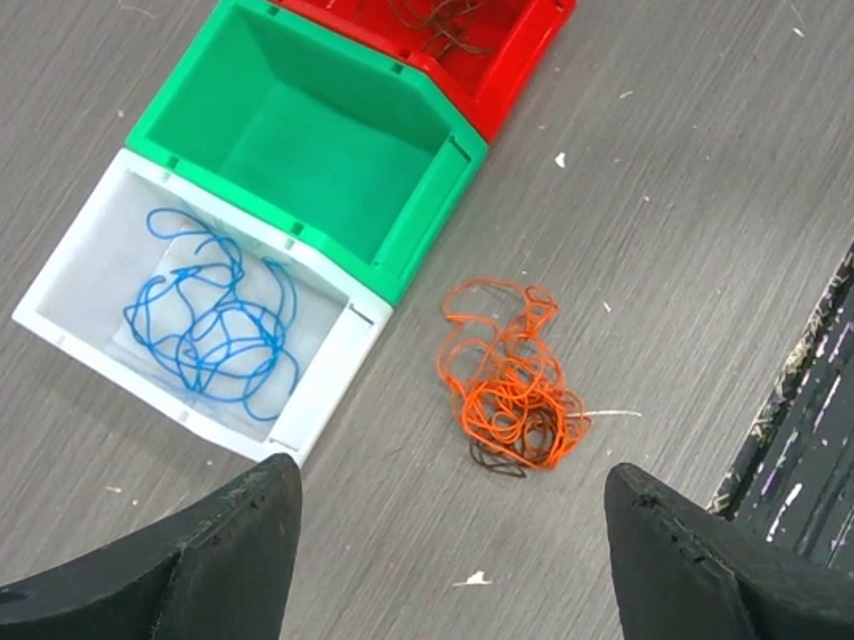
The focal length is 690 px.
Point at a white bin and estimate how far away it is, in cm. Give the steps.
Pixel: (110, 256)
Edge pixels: (70, 228), (342, 395)
Apparent size = sqrt((342 - 70)**2 + (395 - 228)**2) = 319 px
Actual size ~ 18.6 cm
Distance from the camera = focal length * actual size / apparent size = 690 * 18.6 / 319 = 40.2 cm
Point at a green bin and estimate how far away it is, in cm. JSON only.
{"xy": [299, 123], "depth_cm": 48.3}
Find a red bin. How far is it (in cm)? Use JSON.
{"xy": [473, 40], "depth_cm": 48.2}
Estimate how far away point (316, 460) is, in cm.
44.5
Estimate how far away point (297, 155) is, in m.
0.479
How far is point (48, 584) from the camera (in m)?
0.079
